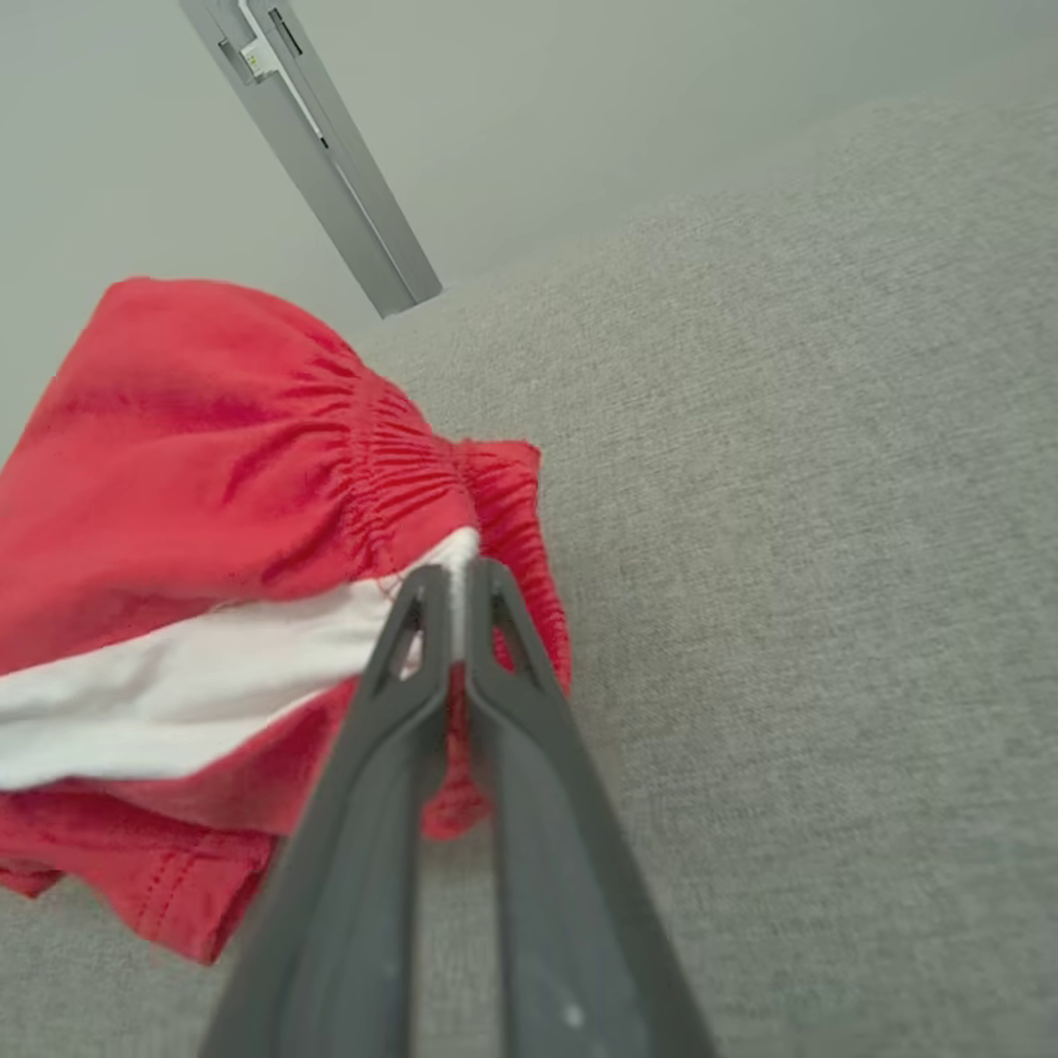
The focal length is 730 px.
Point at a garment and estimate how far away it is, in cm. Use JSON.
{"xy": [232, 487], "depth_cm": 13.0}
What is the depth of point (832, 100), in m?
0.547
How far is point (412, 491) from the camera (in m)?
0.126
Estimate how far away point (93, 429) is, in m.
0.150
